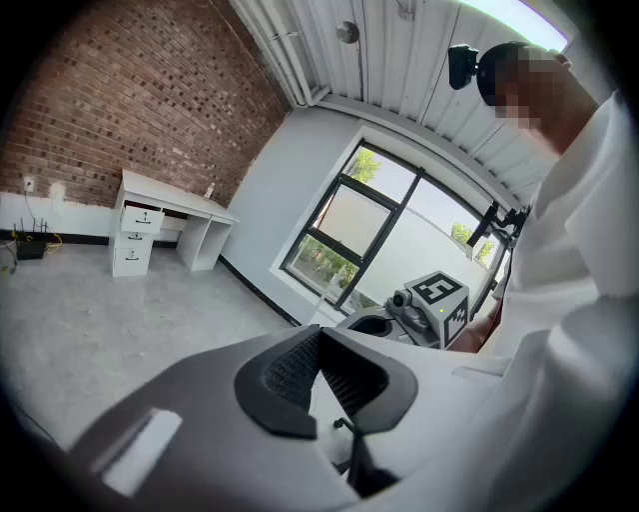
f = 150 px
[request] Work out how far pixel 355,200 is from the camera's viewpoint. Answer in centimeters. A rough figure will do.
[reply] 207 centimeters
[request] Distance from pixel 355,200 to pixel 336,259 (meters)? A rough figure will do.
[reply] 0.89 meters
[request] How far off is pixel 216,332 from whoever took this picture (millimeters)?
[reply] 1074 millimeters
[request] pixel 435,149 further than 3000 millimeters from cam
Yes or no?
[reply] no
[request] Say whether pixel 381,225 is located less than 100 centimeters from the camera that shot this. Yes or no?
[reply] no
